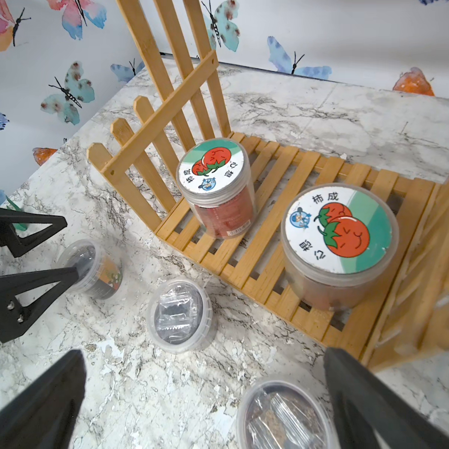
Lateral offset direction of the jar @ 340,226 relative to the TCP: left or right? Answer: right
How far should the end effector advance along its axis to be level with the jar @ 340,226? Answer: 11.6 centimetres
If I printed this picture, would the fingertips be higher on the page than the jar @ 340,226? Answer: no
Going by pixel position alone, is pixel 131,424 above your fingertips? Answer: no
